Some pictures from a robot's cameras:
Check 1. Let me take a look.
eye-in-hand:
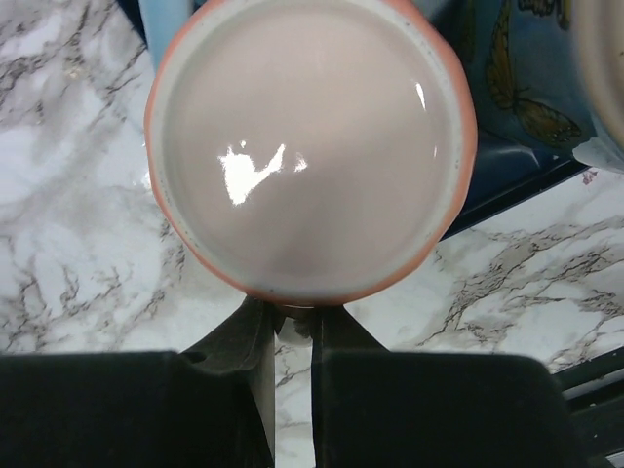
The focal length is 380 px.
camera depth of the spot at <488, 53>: 116 mm
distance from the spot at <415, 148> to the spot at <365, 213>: 17 mm
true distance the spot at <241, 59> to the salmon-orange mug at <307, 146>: 22 mm
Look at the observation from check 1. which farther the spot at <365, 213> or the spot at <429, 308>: the spot at <429, 308>
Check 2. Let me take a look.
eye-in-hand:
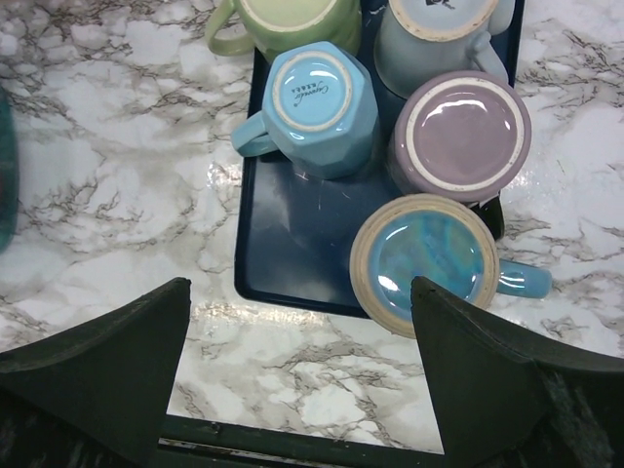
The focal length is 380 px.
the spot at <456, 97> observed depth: 236 mm
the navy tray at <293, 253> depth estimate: 343 mm
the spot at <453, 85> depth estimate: 235 mm
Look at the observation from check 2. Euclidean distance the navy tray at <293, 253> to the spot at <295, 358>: 97 mm
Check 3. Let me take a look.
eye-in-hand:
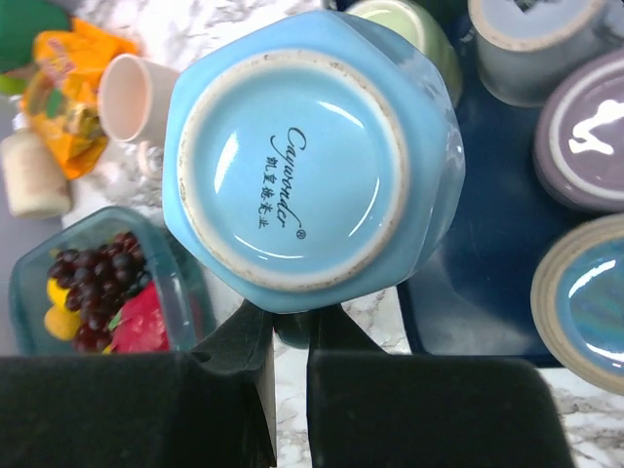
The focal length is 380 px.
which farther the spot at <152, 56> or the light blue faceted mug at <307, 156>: the spot at <152, 56>
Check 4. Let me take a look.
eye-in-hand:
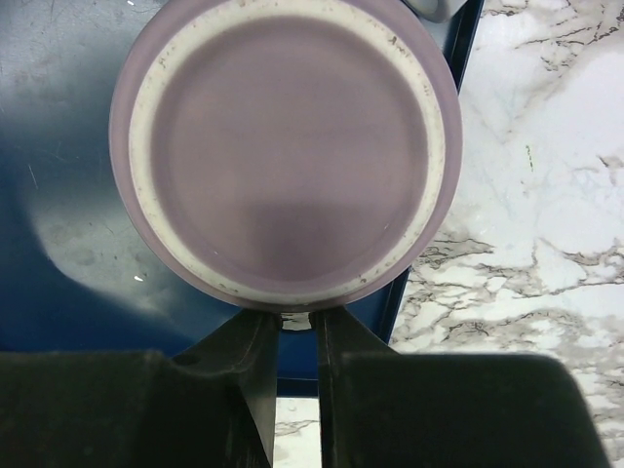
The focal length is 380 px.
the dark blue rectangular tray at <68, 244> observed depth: 179 mm
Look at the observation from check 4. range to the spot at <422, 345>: 219 mm
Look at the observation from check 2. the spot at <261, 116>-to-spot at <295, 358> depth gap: 97 mm
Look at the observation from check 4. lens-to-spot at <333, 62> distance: 78 mm
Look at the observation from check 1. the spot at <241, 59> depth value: 78 mm
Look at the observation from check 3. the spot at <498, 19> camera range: 209 mm
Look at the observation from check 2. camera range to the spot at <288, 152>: 244 mm
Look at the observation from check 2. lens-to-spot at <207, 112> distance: 351 mm
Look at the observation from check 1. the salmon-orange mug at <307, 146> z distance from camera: 81 mm
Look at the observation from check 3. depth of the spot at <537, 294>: 189 mm
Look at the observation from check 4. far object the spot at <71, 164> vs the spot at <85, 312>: the spot at <85, 312>
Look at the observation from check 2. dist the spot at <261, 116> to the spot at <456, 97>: 125 mm
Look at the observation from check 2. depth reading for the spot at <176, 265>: 366 mm
